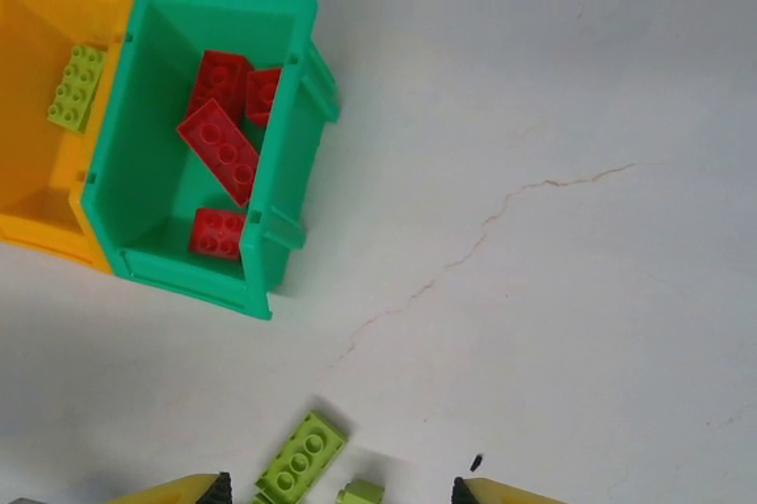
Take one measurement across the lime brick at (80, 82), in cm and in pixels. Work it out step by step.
Physical size ≈ 6.3 cm
Edges: (63, 126), (94, 48)
Size in the image = √((94 - 63)² + (126 - 48)²) = 84 px
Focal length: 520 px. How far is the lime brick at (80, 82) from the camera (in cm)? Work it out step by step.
Depth = focal length × physical size / size in the image = 520 × 6.3 / 84 = 39.0 cm
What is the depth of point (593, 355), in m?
0.299
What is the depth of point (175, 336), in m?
0.378
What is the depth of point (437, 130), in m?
0.334
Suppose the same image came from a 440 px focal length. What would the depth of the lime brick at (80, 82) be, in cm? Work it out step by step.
Depth = focal length × physical size / size in the image = 440 × 6.3 / 84 = 33.0 cm
